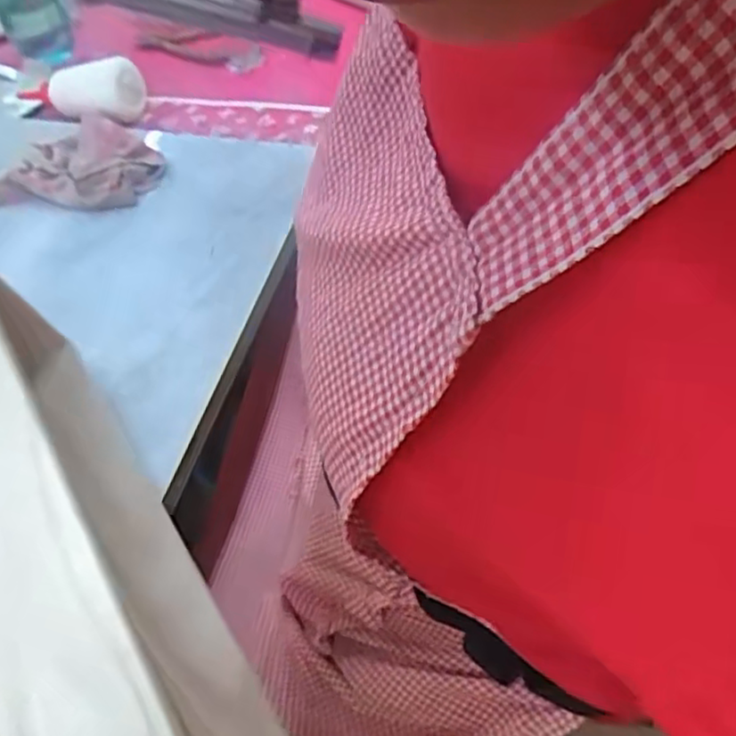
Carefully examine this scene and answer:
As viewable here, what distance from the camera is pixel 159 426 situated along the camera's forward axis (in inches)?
18.56

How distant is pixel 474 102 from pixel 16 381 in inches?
10.00

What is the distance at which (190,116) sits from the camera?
29.85 inches

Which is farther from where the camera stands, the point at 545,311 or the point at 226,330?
the point at 226,330

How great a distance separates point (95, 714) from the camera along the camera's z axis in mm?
235

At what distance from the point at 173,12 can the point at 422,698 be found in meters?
0.572

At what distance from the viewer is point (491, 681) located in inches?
14.23

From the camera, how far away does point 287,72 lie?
32.64 inches

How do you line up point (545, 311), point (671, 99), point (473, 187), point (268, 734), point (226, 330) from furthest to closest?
point (226, 330) → point (268, 734) → point (473, 187) → point (545, 311) → point (671, 99)

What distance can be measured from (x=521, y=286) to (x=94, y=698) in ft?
0.680

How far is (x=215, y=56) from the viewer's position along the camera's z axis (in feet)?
2.859

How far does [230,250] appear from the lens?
59.5 centimetres

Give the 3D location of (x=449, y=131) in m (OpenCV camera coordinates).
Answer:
(0.026, -0.075, 0.214)

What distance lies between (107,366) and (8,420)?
0.600 feet

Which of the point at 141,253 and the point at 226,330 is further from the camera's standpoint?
the point at 141,253

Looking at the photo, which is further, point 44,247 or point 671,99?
point 44,247

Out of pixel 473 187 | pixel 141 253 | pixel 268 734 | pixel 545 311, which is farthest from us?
pixel 141 253

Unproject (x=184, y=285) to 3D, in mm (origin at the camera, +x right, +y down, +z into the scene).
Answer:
(-156, -70, 568)

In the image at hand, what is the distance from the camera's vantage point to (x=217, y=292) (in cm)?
56.4

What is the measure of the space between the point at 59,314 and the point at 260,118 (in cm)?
34.1

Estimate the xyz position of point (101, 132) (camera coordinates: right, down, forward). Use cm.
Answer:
(-27.2, -24.1, 68.4)

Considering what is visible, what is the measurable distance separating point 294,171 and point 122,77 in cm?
23.7

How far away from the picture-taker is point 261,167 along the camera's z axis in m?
0.670
